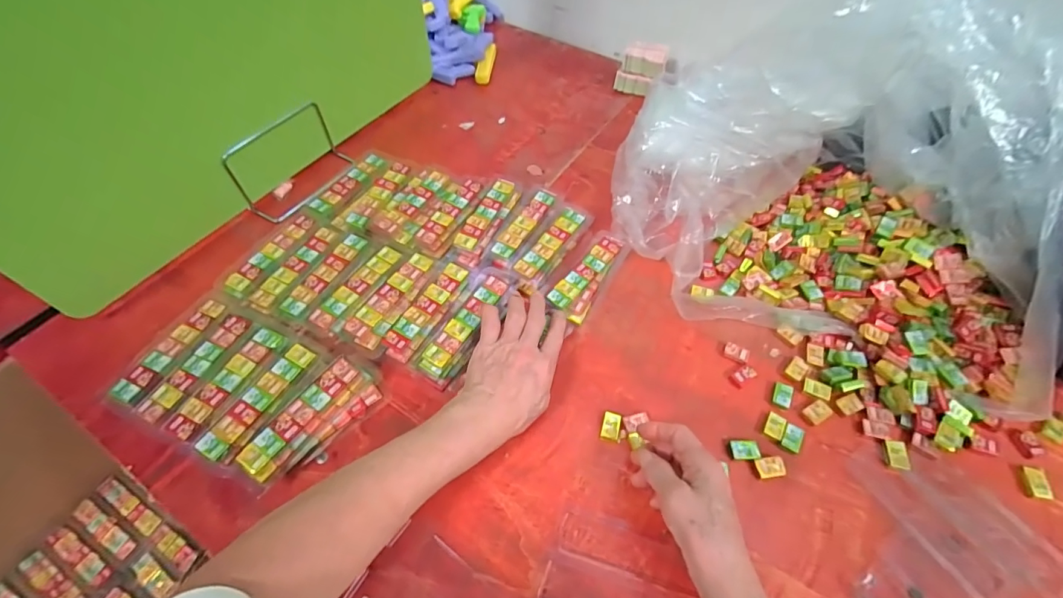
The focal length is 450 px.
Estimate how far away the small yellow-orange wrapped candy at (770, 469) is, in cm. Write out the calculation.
Opposite edges: (755, 469), (785, 464)
Actual size: about 2.8 cm
Size in pixels = sqrt((785 - 755)^2 + (469 - 464)^2) = 30 px
Distance from the camera = focal length * actual size / size in pixels = 450 * 2.8 / 30 = 42.0 cm
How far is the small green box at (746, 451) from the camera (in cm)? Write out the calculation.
Opposite edges: (729, 449), (759, 449)
Actual size: about 2.9 cm
Size in pixels = 759 - 729 = 30 px
Distance from the camera = focal length * actual size / size in pixels = 450 * 2.9 / 30 = 43.5 cm
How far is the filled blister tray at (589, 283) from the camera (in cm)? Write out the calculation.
Opposite edges: (621, 240), (568, 319)
Actual size: about 11.3 cm
Size in pixels = sqrt((621 - 568)^2 + (319 - 240)^2) = 95 px
Distance from the camera = focal length * actual size / size in pixels = 450 * 11.3 / 95 = 53.5 cm
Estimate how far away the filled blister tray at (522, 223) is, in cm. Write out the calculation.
Opposite edges: (548, 191), (493, 262)
Actual size: about 11.1 cm
Size in pixels = sqrt((548 - 493)^2 + (262 - 191)^2) = 90 px
Distance from the camera = focal length * actual size / size in pixels = 450 * 11.1 / 90 = 55.5 cm
